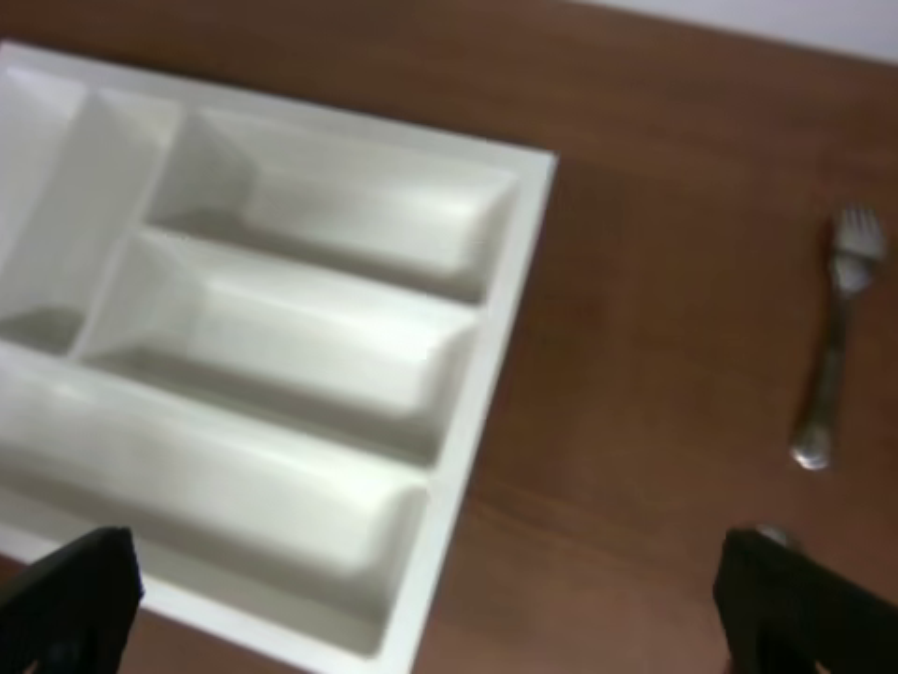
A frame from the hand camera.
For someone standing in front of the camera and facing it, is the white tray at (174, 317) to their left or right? Right
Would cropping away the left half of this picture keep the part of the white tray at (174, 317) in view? No
